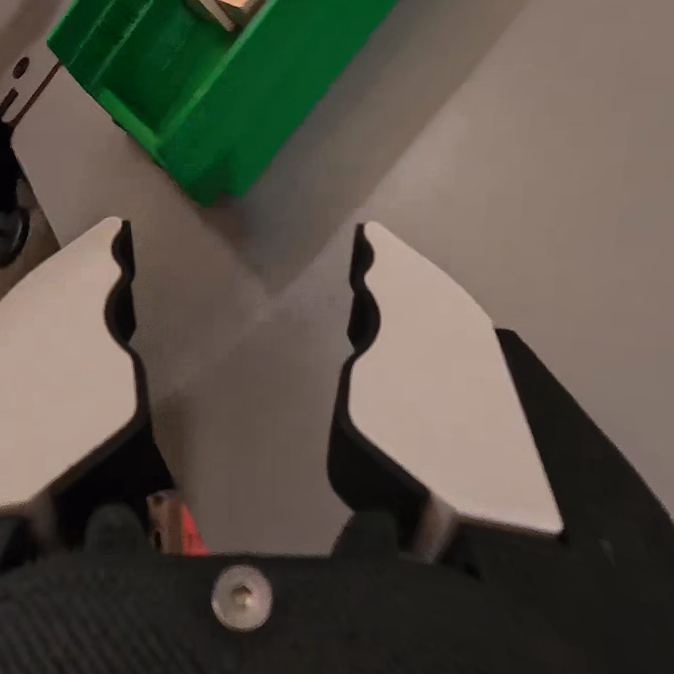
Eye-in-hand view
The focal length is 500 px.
**What distance is the point at (555, 70) from the camera at? Measure in millimeters.**
294 millimetres.

**In this picture, how far from the camera is the point at (150, 117)? Measure in millimeters.**
418 millimetres.

**Which has the larger depth value, the point at (48, 78) or the point at (570, 301)?**
The point at (48, 78).

**Say the depth of the point at (107, 41). Measure in millimeters.**
380 millimetres.

**the depth at the point at (188, 167)? Measure in millimeters.**
303 millimetres.

